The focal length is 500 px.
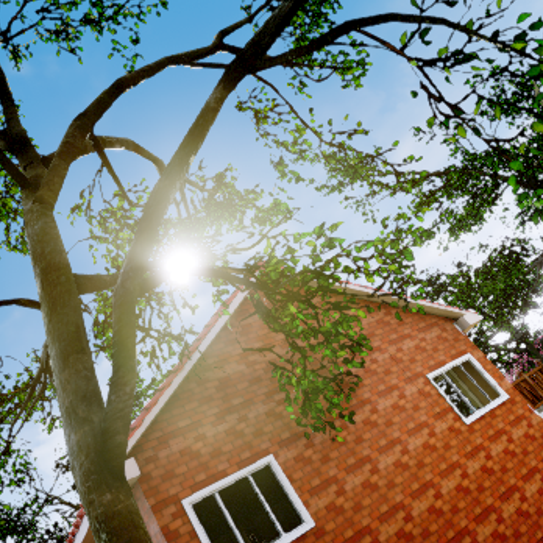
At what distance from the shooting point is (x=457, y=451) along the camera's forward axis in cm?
1120

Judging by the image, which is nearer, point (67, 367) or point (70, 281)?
point (67, 367)

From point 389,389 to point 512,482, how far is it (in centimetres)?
318

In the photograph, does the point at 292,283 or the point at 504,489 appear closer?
the point at 292,283

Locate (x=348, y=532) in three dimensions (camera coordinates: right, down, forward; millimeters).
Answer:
(1319, 4633, 8779)

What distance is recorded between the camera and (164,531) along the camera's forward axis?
745 centimetres

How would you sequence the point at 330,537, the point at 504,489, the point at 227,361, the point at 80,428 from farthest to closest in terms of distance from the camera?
1. the point at 504,489
2. the point at 227,361
3. the point at 330,537
4. the point at 80,428

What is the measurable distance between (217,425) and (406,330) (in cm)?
630

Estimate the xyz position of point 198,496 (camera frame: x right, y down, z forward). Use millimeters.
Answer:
(-1241, 3771, 8040)

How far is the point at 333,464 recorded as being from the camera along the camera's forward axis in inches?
379

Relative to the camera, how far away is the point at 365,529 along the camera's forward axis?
897 cm

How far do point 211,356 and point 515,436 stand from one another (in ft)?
24.9

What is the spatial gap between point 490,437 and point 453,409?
1.00 metres

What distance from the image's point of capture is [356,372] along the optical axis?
11.6 m

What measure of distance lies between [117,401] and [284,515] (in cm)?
723

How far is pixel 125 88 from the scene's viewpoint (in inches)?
371

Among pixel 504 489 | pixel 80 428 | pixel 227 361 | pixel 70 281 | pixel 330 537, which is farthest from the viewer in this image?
pixel 504 489

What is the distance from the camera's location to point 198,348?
32.1 feet

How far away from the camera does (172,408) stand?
8.98 m

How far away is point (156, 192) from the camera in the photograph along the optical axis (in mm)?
5870

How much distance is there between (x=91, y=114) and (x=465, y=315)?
10966 millimetres

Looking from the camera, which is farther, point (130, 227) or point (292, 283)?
point (130, 227)

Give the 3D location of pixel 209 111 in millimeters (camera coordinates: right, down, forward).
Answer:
(-748, -1834, 5836)
